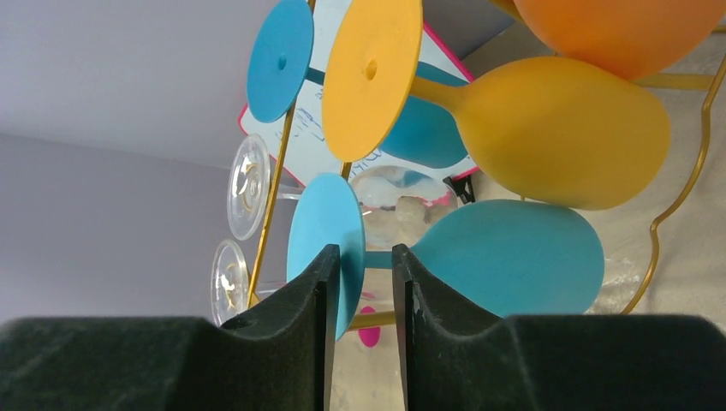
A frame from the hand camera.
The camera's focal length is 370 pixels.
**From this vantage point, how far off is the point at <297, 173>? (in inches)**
~27.5 in

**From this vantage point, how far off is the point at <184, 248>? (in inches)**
~35.6 in

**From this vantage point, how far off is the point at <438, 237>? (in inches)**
~7.6 in

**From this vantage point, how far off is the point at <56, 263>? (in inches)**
~30.0 in

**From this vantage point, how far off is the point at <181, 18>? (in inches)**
~18.9 in

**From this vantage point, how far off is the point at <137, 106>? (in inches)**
~26.8 in

